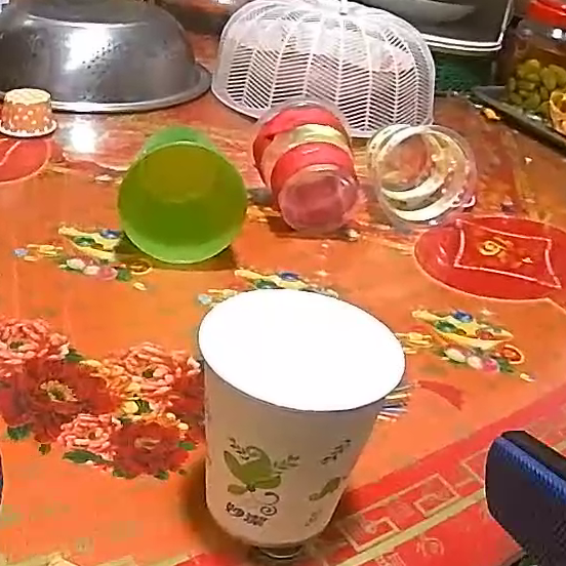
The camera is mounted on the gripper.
If this photo were mirrored left to right, would the upturned steel colander end up on the left half? no
If the upturned steel colander is towed to the left on screen, is it being pulled toward the red-banded cup at (310, 168)? no
Sweeping your eyes across the image from right to left, which do you reach first, the red-banded cup at (310, 168) or the green plastic cup at (182, 199)? the red-banded cup
To drag the green plastic cup at (182, 199) away from the centre of the photo, which way should it be pulled, right or left? left
To drag a selection box from the center of the upturned steel colander to the center of the green plastic cup at (182, 199) in top-origin pixel coordinates, would the y displacement be positive or negative? positive
